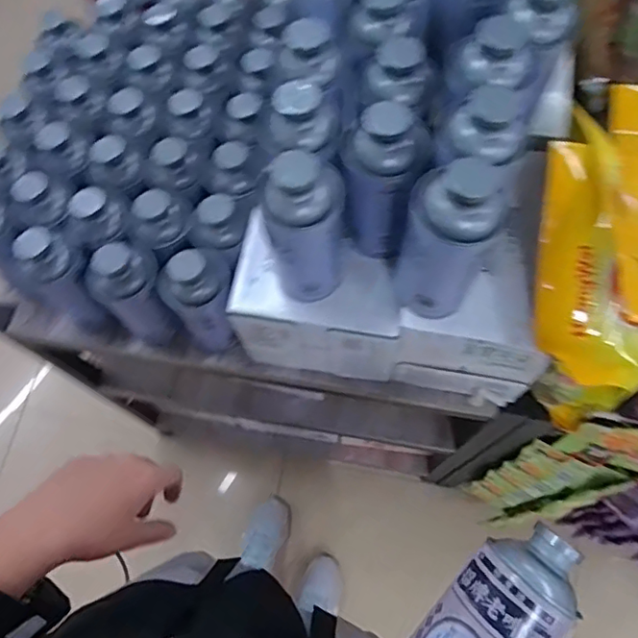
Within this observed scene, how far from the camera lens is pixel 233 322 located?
2.206 feet

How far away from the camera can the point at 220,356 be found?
2.687 feet

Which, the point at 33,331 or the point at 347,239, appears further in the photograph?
the point at 33,331

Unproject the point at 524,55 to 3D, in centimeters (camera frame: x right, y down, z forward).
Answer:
(18.8, -24.2, 51.3)

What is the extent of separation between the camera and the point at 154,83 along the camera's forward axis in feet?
2.71

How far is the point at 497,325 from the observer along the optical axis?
1.945 ft

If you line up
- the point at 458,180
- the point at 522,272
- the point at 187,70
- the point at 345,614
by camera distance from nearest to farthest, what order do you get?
the point at 458,180 < the point at 522,272 < the point at 187,70 < the point at 345,614

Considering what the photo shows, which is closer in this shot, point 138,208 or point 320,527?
point 138,208

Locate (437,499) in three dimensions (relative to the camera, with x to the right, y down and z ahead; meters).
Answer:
(0.292, 0.443, 1.377)

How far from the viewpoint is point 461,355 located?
0.64m

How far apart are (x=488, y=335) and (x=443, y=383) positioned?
16.3 centimetres

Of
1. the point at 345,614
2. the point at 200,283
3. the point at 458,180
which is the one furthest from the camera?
the point at 345,614

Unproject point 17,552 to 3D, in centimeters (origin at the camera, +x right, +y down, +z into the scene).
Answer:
(-21.8, 16.8, 40.4)

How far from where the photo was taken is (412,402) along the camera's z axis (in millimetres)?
812

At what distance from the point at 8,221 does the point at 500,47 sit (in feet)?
2.07

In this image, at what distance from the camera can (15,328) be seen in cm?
84.0

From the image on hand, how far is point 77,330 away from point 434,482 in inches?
38.05

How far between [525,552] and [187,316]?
0.47m

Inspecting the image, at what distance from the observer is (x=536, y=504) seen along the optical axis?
1.10 meters

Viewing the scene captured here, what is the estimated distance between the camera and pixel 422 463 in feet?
4.69

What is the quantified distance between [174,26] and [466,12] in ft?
1.47

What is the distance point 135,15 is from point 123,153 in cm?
27.5

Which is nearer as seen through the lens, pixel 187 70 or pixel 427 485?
pixel 187 70
